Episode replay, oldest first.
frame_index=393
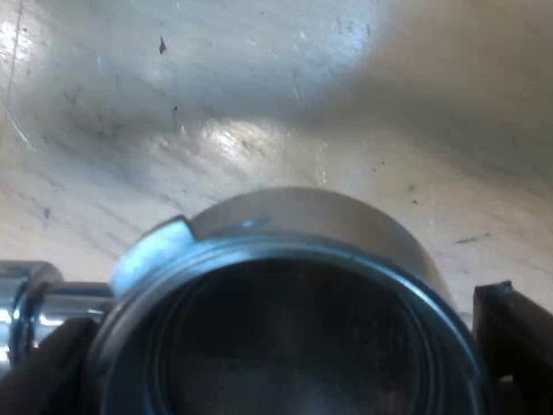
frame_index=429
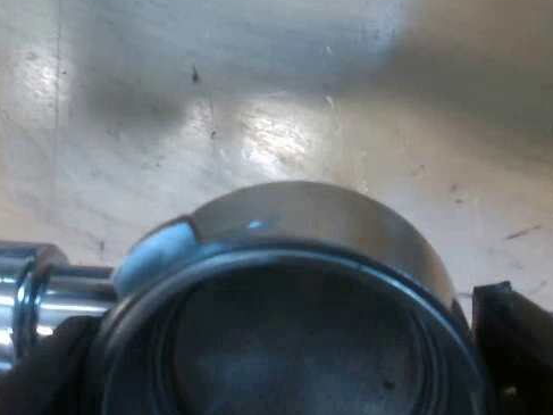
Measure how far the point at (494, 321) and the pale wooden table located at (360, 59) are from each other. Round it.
14 cm

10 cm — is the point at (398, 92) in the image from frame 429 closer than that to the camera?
No

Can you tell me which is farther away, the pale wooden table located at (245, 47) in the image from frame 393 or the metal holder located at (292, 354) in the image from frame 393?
The pale wooden table

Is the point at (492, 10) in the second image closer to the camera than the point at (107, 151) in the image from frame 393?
Yes

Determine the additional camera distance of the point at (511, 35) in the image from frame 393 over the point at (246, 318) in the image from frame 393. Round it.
9 cm

